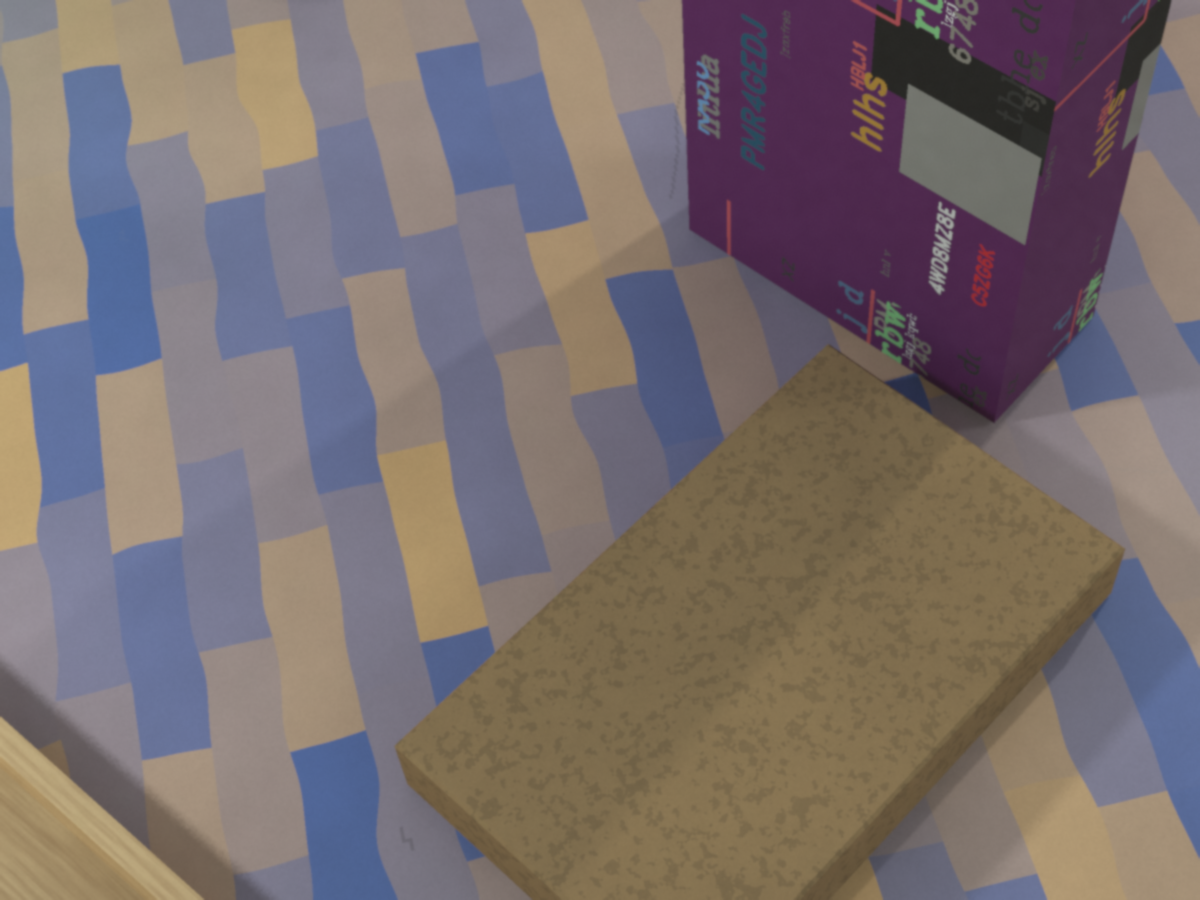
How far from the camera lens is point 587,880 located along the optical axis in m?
0.377

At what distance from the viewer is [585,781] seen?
1.274 feet

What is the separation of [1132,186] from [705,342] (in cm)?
11.8

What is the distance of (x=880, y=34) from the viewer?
388 millimetres

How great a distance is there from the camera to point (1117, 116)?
1.307 ft

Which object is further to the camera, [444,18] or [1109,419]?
[444,18]

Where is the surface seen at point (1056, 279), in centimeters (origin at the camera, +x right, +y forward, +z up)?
(10.1, 42.9, 3.8)

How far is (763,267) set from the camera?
0.479m

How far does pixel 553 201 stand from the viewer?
50.1cm

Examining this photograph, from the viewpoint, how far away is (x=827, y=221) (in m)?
0.446

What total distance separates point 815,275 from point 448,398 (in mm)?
93

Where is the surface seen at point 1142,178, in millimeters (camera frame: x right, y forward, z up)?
(138, 494, 69)

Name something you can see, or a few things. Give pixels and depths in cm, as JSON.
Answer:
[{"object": "box", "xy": [765, 659], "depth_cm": 40.1}]

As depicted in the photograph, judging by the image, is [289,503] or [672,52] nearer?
[289,503]

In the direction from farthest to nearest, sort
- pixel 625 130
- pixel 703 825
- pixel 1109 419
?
pixel 625 130 > pixel 1109 419 > pixel 703 825

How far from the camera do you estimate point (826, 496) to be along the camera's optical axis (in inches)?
16.62

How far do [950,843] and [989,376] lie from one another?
10.8 centimetres

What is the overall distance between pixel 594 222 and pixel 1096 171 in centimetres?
13.8
